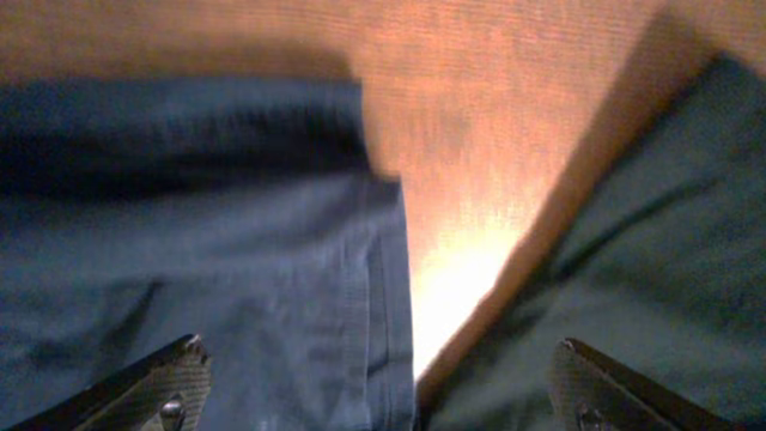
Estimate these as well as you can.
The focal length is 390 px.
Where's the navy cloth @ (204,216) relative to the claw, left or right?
left

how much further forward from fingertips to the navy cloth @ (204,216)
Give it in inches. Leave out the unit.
2.8

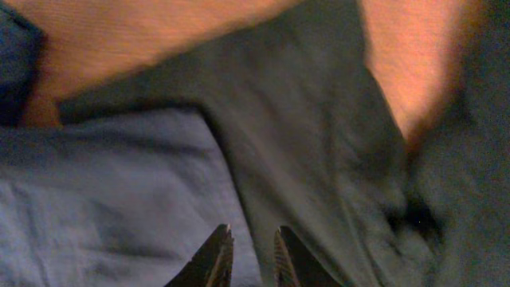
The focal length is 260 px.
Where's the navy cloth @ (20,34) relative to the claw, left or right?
left

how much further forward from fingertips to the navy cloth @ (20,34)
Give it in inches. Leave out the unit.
8.5

